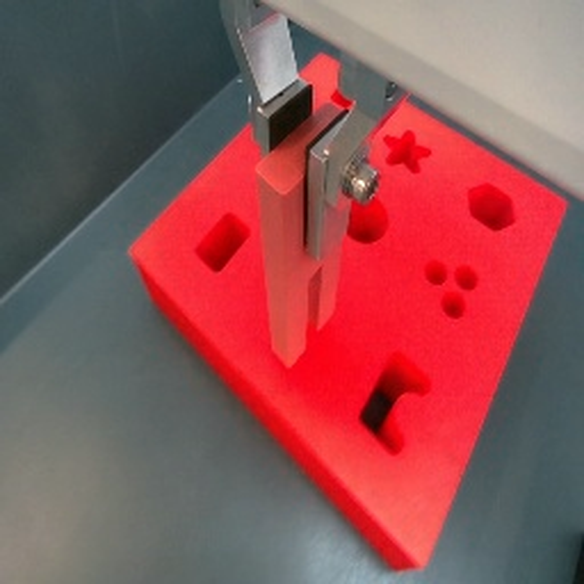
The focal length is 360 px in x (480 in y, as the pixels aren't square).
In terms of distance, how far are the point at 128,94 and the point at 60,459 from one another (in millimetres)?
232

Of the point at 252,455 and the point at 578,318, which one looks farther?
the point at 578,318

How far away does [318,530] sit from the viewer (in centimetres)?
22.0

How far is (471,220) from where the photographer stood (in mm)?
254

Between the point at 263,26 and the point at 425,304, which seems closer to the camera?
the point at 263,26

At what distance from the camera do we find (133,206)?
0.327 meters

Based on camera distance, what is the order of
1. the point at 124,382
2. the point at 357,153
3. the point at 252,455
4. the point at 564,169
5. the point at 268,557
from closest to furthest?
1. the point at 564,169
2. the point at 357,153
3. the point at 268,557
4. the point at 252,455
5. the point at 124,382

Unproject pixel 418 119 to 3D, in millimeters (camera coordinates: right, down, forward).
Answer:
(112, -109, 298)

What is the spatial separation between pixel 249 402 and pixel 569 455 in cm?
21.7

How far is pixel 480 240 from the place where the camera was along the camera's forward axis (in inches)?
9.71

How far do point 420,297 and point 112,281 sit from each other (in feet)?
0.786

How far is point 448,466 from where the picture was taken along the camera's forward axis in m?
0.187

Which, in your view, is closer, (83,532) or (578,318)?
(83,532)

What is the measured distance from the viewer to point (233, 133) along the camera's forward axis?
36.6 cm

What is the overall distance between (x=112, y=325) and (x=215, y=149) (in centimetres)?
16.3

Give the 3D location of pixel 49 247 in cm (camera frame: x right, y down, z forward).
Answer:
(-20.3, -2.9, 30.4)

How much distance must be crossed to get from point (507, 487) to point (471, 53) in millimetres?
236

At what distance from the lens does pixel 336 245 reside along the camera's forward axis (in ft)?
0.499

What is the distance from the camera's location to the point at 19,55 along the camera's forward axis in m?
0.250

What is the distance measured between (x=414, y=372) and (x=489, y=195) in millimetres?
136

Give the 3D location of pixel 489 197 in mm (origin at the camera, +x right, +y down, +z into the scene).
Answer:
(158, -55, 273)

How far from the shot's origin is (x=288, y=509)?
0.224 metres

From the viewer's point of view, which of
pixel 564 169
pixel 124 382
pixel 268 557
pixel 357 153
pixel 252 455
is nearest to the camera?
pixel 564 169
